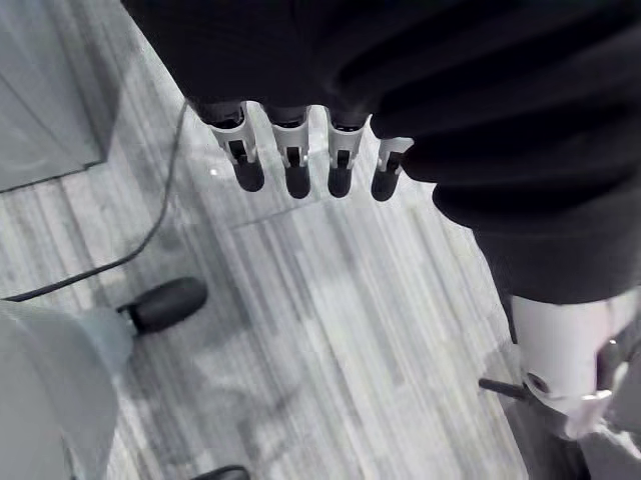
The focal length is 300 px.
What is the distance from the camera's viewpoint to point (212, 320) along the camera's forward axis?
586 mm

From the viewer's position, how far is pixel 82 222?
528 mm

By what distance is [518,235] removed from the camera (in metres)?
0.061

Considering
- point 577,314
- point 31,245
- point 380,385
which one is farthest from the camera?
point 380,385

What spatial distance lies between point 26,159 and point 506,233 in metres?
0.652

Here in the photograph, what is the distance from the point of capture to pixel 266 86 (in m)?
0.081

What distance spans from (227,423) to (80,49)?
0.749 m

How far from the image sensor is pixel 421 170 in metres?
0.076

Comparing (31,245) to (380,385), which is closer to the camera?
(31,245)

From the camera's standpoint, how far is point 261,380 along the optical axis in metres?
0.609

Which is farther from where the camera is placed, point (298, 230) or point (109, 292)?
point (298, 230)

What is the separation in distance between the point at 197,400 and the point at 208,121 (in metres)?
0.586

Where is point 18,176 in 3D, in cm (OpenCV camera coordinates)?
(-49.4, -11.5, 47.5)

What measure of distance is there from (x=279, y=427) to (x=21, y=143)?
0.646 m

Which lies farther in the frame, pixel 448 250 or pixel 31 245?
pixel 448 250

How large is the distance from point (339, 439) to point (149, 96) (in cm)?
80.5

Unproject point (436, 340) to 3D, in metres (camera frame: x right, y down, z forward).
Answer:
(0.283, 0.241, 0.791)

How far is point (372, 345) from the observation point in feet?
2.343

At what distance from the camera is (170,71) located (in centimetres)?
8.2

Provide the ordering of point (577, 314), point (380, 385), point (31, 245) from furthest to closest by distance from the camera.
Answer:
point (380, 385), point (31, 245), point (577, 314)

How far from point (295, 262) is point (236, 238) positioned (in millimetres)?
135

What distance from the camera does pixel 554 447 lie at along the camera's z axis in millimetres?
851

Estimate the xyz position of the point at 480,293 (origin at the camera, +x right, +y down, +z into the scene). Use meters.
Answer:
(0.443, 0.130, 0.879)
